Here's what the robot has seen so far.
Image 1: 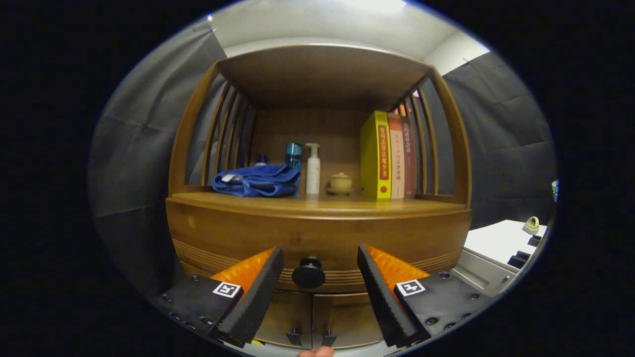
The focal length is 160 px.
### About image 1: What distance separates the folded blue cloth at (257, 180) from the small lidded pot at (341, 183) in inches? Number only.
10.6

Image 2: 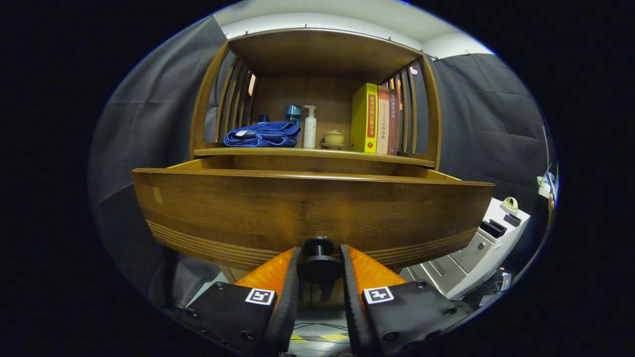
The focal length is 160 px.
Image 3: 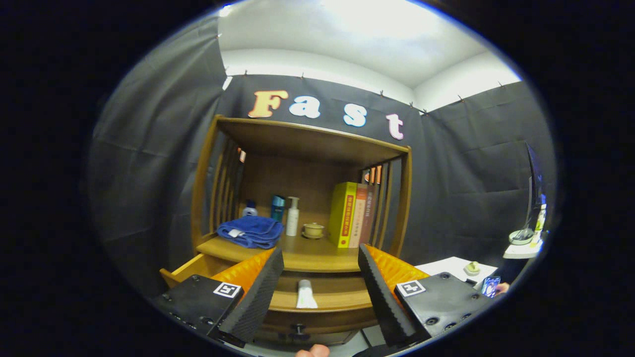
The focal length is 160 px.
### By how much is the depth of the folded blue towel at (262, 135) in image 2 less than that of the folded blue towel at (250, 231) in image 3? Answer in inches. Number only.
3.5

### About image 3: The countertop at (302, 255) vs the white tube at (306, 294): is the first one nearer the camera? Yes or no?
no

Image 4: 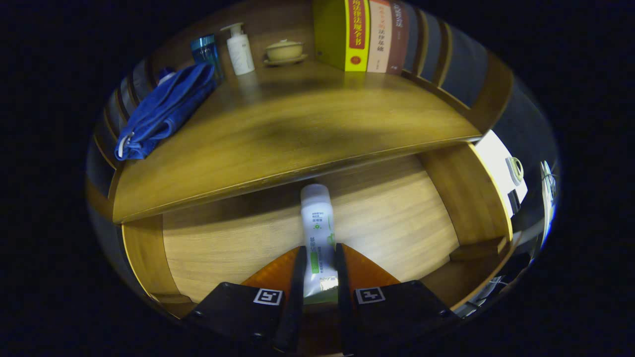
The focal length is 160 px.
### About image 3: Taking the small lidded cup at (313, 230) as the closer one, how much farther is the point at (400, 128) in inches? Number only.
29.7

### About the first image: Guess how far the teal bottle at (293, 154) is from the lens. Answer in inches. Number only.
20.4

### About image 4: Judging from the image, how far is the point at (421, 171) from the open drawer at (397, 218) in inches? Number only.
4.0

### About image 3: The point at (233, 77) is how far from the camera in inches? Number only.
43.7

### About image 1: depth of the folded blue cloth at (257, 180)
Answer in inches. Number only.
12.2

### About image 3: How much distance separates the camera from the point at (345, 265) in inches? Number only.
15.9

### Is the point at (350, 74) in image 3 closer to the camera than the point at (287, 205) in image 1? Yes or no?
no

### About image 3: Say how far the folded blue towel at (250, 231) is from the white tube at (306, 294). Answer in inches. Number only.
10.7

